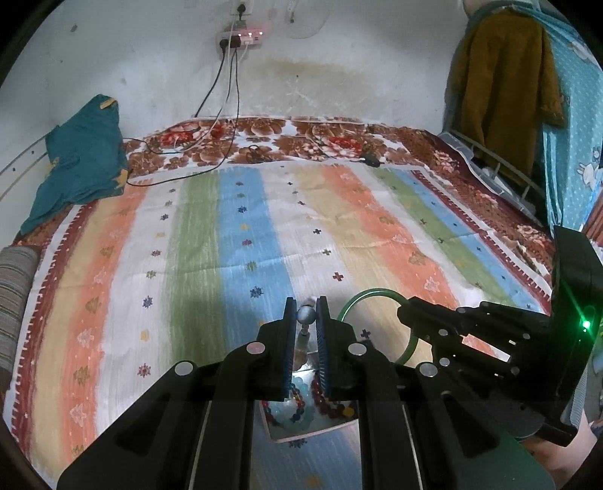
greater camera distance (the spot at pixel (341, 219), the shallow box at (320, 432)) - the spot at pixel (341, 219)
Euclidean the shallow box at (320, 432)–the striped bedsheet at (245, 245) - 34.3 cm
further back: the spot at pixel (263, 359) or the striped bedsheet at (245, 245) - the striped bedsheet at (245, 245)
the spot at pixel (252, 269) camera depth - 39.2 cm
